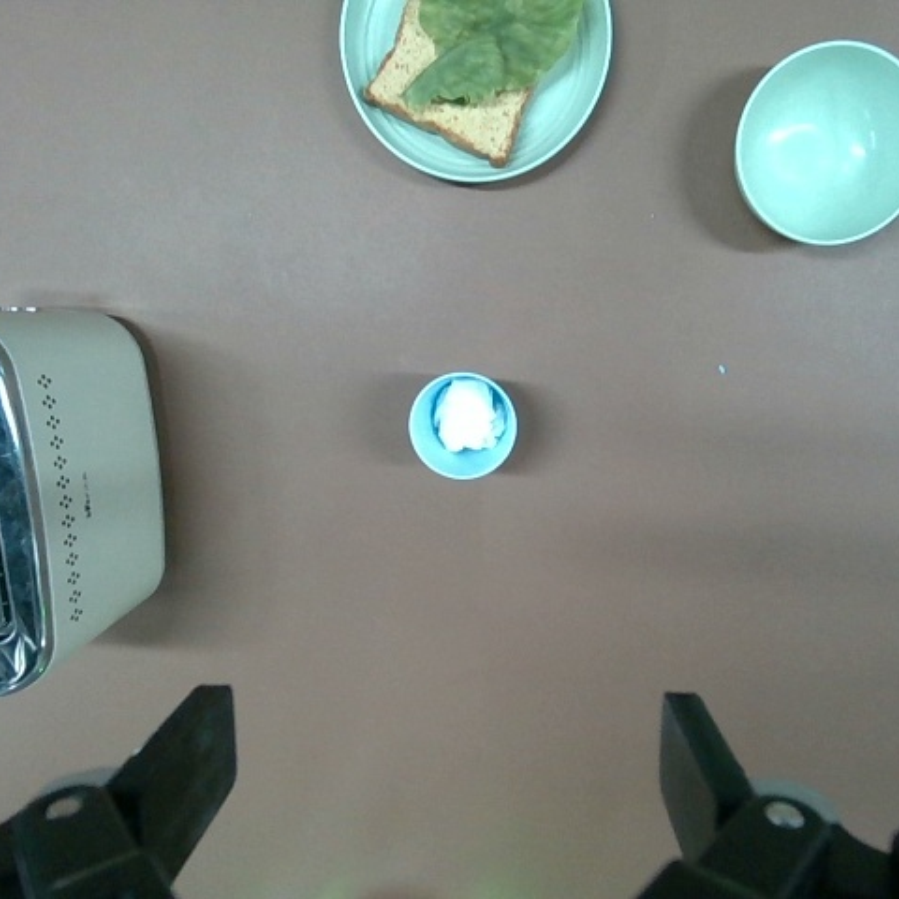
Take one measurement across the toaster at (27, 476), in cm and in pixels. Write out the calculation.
Physical size ~ 25.3 cm
Endpoints: (27, 308), (27, 684)
Size in the image = 684 - 308 = 376 px
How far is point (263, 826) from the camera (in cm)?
67.9
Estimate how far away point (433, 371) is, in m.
0.595
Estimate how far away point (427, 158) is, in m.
0.551
